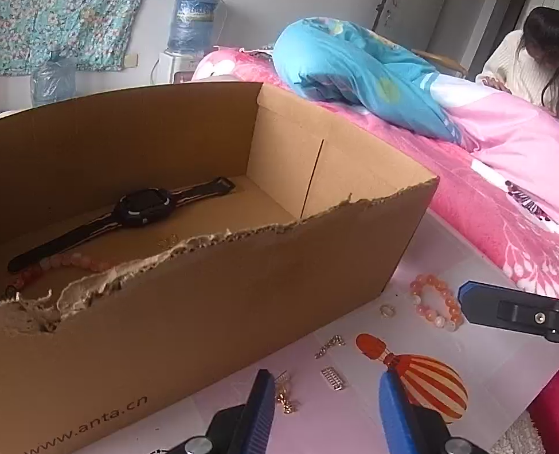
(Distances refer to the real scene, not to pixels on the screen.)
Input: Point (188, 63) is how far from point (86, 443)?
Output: 208.6 cm.
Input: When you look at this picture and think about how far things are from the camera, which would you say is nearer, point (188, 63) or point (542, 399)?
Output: Point (542, 399).
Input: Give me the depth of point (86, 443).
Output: 14.1 cm.
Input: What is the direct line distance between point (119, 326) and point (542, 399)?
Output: 36.4 cm.
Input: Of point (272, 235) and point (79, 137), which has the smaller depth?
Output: Point (272, 235).
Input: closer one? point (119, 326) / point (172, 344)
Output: Point (119, 326).
